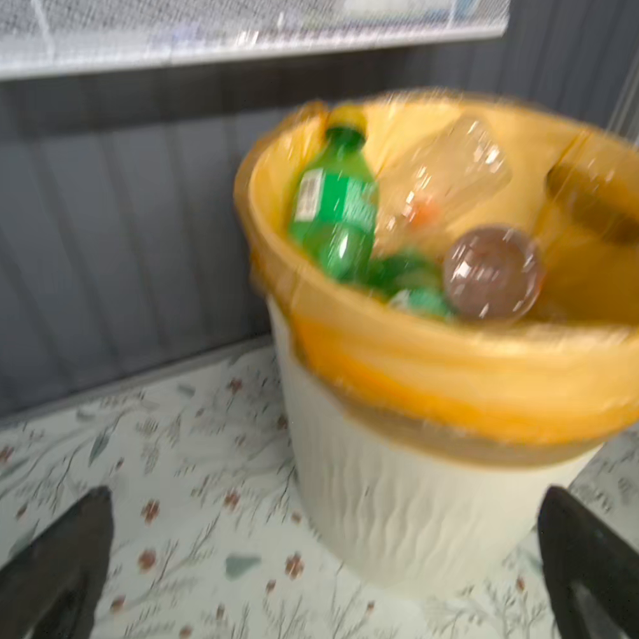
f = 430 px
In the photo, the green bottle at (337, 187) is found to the right of the gripper.
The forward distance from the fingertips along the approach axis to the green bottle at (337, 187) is 21.7 centimeters.
